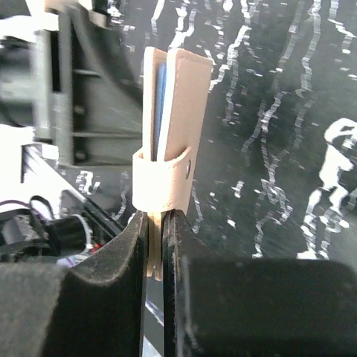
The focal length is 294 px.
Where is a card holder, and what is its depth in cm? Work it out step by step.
Pixel: (179, 111)
Edge pixels: (160, 212), (179, 49)
Size in pixels = sqrt((179 - 160)**2 + (212 - 49)**2) = 164 px
Physical size ~ 6.7 cm
Depth = focal length * physical size / size in pixels = 294 * 6.7 / 164 = 12.0 cm
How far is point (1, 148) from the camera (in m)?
0.630
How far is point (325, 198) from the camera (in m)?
0.217
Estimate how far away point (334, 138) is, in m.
0.208
